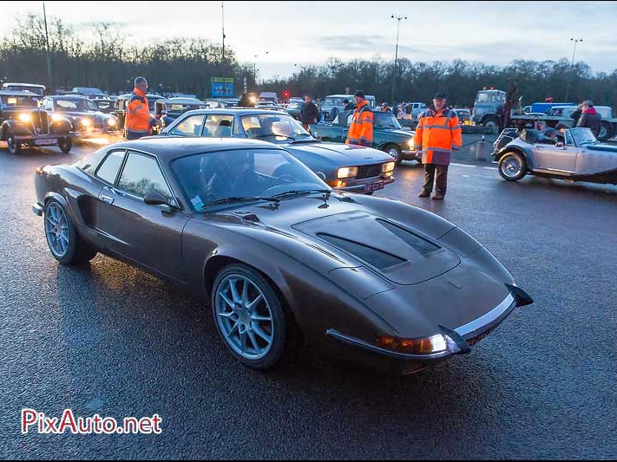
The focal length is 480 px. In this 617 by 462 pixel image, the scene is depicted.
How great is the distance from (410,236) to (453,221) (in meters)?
3.87

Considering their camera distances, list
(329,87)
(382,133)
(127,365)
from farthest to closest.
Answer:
(329,87)
(382,133)
(127,365)

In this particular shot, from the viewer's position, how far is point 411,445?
2227 mm

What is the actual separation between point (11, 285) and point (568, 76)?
65413mm

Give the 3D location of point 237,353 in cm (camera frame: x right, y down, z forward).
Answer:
(-44, 76, 297)

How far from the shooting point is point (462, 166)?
13.5m

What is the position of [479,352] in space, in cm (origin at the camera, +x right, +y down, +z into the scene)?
(112, 79, 310)

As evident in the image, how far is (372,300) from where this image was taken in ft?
7.90

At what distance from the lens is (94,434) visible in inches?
92.0

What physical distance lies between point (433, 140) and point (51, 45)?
16.0m

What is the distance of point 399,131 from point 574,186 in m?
4.83

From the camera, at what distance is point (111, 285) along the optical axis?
4.16m

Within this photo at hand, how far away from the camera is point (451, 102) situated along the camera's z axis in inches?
2545

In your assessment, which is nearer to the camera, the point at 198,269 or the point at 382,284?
the point at 382,284

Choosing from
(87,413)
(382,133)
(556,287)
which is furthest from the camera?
(382,133)

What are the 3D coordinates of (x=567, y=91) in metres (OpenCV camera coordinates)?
(30.89, -16.63, 56.40)

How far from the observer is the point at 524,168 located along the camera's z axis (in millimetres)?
10698

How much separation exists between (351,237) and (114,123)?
1817 centimetres

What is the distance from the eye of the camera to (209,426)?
2.37 meters

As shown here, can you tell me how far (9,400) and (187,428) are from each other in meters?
1.01

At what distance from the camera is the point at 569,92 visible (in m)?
56.7

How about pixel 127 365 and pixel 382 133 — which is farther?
pixel 382 133

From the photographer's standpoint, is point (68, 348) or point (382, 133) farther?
point (382, 133)
